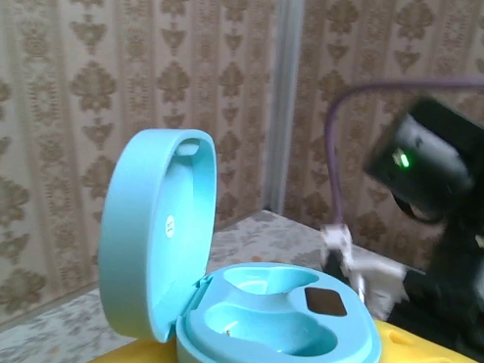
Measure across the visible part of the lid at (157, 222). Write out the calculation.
Actual span: about 3.5 cm
Edges: (141, 338), (171, 130)
Span in the image = sqrt((171 - 141)^2 + (338 - 130)^2) = 210 px
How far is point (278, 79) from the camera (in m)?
0.841
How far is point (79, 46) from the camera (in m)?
0.504
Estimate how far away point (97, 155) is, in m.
0.571
